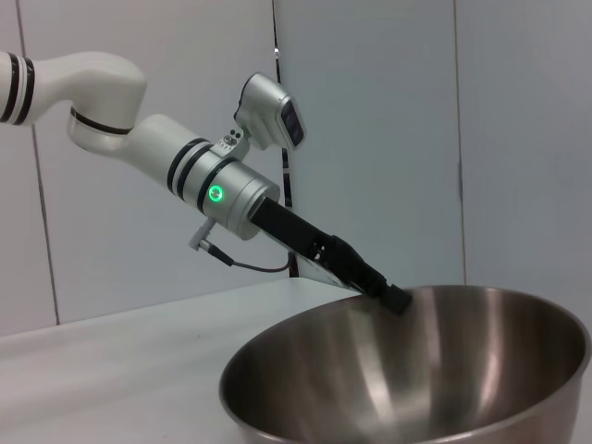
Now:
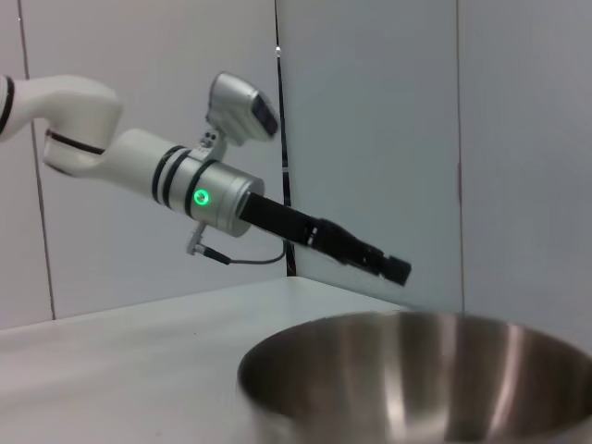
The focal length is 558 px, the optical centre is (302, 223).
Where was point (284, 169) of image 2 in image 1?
[285, 170]
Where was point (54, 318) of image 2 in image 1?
[57, 323]
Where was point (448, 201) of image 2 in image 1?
[449, 200]
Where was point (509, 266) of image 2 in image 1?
[511, 264]
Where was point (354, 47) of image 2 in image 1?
[353, 47]
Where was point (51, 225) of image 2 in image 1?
[52, 230]
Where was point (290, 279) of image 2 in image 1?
[293, 280]
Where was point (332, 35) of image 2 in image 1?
[330, 36]
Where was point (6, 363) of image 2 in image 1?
[10, 369]
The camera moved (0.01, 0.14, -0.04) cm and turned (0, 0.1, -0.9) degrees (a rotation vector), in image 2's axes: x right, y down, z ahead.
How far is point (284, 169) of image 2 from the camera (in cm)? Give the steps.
Same point in image 1: (285, 170)
Lens distortion: small
Corrected for the turn = (285, 170) rotated by (0, -0.1, 0.9) degrees = (285, 170)
Parallax in x = 285 - 284 = 1 px, too small to triangulate
Depth by eye: about 103.3 cm
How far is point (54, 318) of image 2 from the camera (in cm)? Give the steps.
Same point in image 1: (57, 323)
Lens distortion: small
Corrected for the turn = (57, 323) rotated by (0, -0.1, 0.9) degrees = (54, 319)
Parallax in y = 319 - 318 = 1 px, too small to triangulate
Depth by eye: about 83.0 cm
